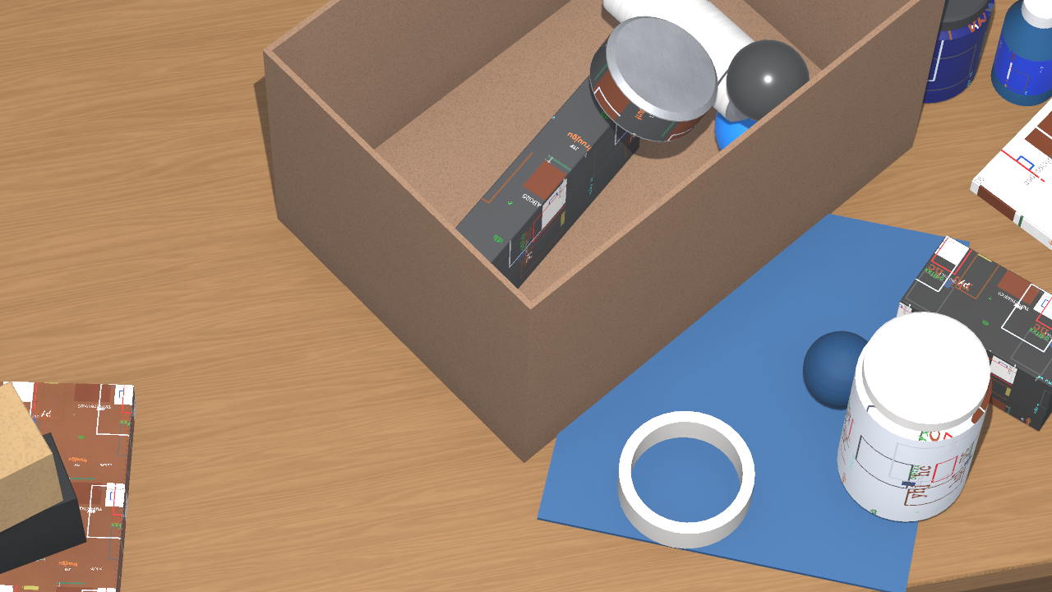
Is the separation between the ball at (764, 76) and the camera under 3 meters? yes
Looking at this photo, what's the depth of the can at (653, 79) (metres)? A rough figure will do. 2.4 meters
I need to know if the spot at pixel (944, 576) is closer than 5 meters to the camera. yes
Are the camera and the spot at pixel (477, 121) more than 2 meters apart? yes
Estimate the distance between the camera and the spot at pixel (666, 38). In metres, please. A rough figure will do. 2.4 meters
